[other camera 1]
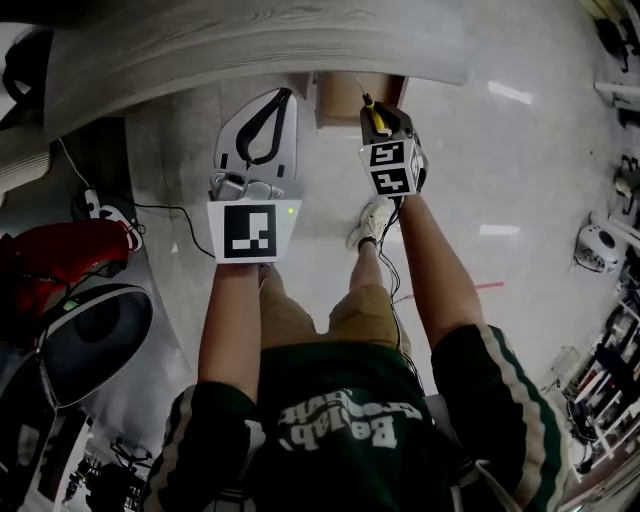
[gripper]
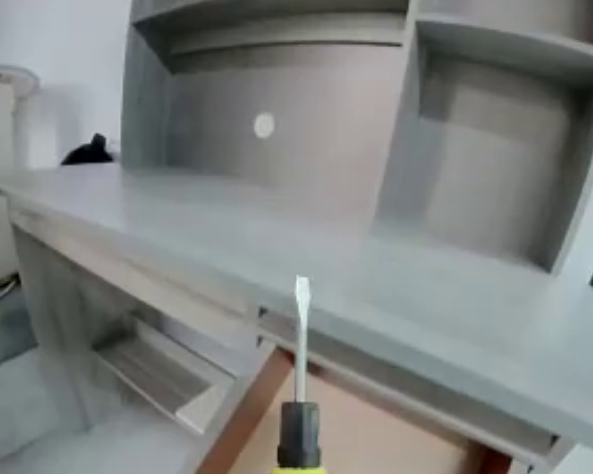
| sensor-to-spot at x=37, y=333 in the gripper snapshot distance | 543 mm |
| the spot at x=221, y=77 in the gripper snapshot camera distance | 727 mm |
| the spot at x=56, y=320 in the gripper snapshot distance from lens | 576 mm |
